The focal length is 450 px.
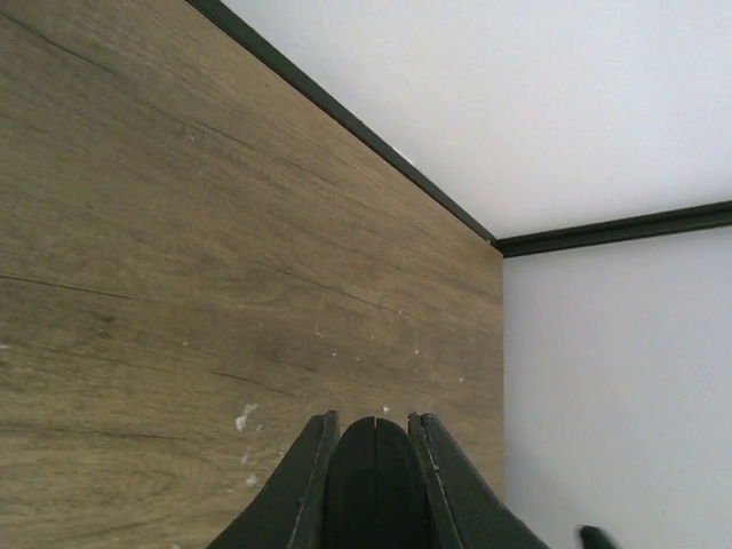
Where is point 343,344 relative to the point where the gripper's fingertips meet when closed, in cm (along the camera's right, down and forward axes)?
(-2.6, 2.7, 32.3)

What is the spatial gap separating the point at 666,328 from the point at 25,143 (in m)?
0.754

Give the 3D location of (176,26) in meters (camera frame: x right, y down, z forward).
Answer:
(-0.138, -0.179, 0.315)

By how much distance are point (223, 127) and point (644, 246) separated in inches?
25.82

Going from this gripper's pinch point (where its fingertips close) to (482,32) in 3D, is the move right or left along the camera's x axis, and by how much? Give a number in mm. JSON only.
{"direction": "right", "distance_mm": 96}

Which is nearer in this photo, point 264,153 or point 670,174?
point 264,153

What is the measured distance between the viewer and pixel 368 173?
484mm

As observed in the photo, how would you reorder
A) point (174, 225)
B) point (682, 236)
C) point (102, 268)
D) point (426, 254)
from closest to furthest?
point (102, 268)
point (174, 225)
point (426, 254)
point (682, 236)

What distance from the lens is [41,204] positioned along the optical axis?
0.236 m

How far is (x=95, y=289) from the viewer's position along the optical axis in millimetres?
252

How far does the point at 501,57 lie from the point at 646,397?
519 millimetres

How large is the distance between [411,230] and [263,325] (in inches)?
9.99

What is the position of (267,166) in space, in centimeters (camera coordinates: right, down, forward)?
(-8.5, -9.2, 36.8)

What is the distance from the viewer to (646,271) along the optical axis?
0.687 m

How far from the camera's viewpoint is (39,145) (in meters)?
0.238

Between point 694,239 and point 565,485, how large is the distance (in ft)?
1.360

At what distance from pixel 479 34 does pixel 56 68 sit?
0.318m

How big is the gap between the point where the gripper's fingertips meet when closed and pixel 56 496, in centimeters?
22.1

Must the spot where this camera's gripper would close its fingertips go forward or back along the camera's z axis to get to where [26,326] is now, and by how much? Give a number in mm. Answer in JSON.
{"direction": "forward", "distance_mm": 130}

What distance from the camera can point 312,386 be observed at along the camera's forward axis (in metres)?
0.380

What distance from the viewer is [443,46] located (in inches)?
15.82

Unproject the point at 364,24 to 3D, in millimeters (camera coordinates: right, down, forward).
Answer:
(-5, -219, 384)

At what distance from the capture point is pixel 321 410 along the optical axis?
385 mm

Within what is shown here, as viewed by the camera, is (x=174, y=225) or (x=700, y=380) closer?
(x=174, y=225)

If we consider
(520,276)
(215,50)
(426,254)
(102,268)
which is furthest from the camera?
(520,276)

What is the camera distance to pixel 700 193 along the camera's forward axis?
0.621 metres

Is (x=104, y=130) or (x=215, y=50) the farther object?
(x=215, y=50)
